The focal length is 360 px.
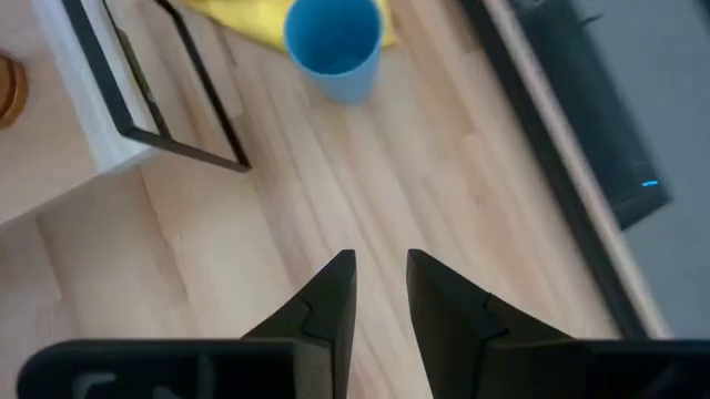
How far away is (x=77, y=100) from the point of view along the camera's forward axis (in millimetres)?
248

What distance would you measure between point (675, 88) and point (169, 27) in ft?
4.69

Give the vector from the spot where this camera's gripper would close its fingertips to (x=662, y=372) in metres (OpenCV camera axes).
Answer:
(0.022, -0.001, -0.072)

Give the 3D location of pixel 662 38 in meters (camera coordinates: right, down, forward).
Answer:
(0.989, -0.518, 1.139)

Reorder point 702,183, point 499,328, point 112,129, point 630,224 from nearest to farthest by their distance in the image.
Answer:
1. point 499,328
2. point 112,129
3. point 630,224
4. point 702,183

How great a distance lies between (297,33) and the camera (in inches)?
11.83

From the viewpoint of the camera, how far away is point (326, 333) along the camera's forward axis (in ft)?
0.20

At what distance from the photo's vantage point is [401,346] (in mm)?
361

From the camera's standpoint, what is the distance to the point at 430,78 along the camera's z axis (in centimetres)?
37.4

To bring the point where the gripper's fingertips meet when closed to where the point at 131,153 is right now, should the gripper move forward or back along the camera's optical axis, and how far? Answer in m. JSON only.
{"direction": "forward", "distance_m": 0.132}

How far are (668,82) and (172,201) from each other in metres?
1.45

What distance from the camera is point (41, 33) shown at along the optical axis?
0.830ft

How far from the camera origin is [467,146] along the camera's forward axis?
36.6 centimetres

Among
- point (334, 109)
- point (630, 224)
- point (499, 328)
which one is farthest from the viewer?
point (630, 224)

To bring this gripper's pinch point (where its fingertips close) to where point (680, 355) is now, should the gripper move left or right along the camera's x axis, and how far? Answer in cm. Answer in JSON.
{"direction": "right", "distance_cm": 2.3}

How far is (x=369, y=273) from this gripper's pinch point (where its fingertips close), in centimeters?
26.5

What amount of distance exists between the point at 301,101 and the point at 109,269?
0.28 m

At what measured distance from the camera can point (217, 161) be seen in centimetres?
31.5

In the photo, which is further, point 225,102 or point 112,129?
point 225,102

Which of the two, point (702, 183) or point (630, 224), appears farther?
point (702, 183)

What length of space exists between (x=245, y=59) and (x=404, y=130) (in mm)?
191

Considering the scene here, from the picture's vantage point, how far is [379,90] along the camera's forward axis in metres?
0.38

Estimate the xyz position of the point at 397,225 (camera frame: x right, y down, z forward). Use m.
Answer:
(0.047, 0.025, 0.369)

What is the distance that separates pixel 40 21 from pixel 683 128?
151.2cm

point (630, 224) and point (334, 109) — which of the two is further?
point (630, 224)

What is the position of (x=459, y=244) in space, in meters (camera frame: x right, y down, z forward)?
(0.108, 0.043, 0.361)

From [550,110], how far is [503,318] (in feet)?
1.14
